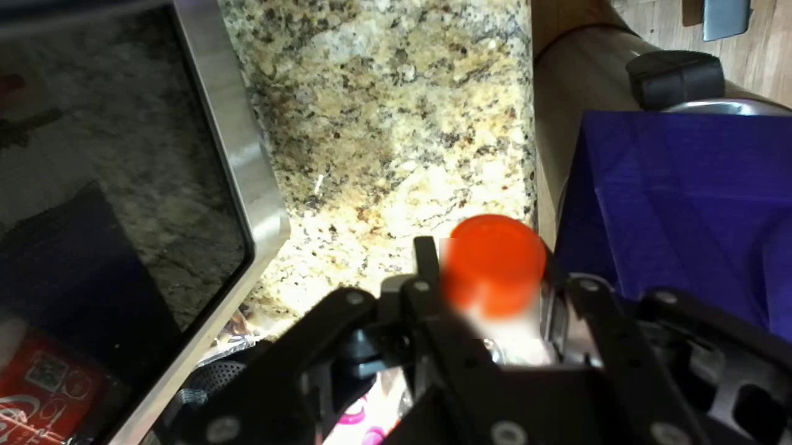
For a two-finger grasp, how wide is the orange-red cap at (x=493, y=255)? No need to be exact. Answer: 0.03 m
